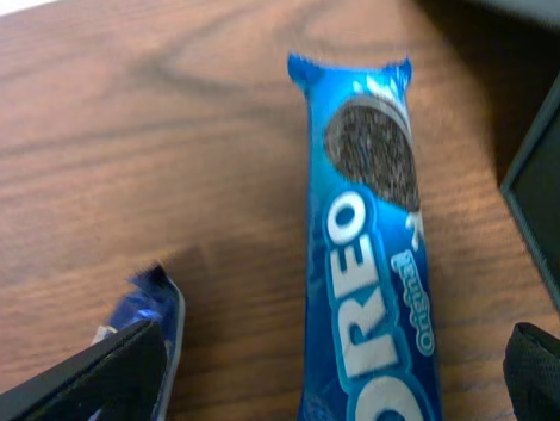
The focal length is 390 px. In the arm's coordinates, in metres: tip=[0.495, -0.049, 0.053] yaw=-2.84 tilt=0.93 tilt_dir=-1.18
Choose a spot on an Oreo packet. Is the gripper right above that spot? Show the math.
Oreo packet: pixel (372, 381)
Going straight down, the gripper lands at: (335, 352)
Gap right in the image ≈ 0.009 m
Gap up in the image ≈ -0.007 m
Image right, in the arm's axes = (cos(yaw), sin(yaw)) = (cos(-2.84), sin(-2.84)) = (-0.955, -0.297)
Image up, in the arm's axes = (-sin(yaw), cos(yaw)) = (0.297, -0.955)
Move = gap right * image right + gap up * image up = 0.009 * (-0.955, -0.297) + (-0.007) * (0.297, -0.955) = (-0.011, 0.004) m
Goal = tip + move = (0.495, -0.049) + (-0.011, 0.004) = (0.484, -0.045) m
Distance to move = sqrt((-0.011)^2 + 0.004^2) = 0.012 m
Lined up (within 0.02 m)? 0.012 < 0.02, so yes
